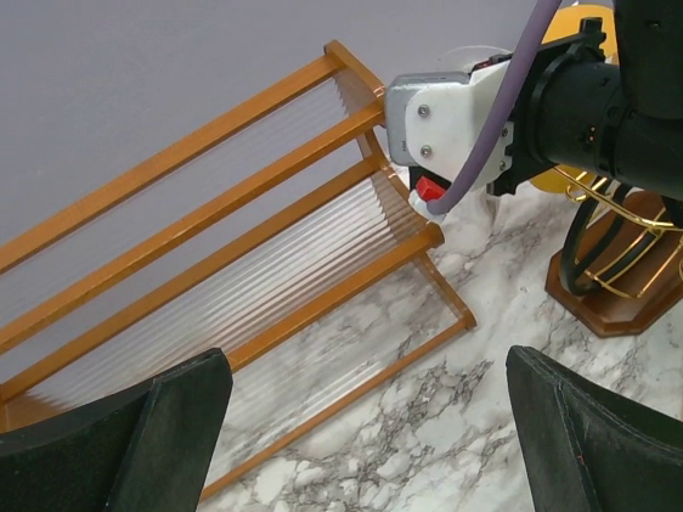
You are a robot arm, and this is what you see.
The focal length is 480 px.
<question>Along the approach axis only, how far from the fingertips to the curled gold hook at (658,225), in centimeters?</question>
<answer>Something like 15.8 cm.</answer>
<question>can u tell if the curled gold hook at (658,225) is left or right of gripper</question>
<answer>The answer is right.</answer>
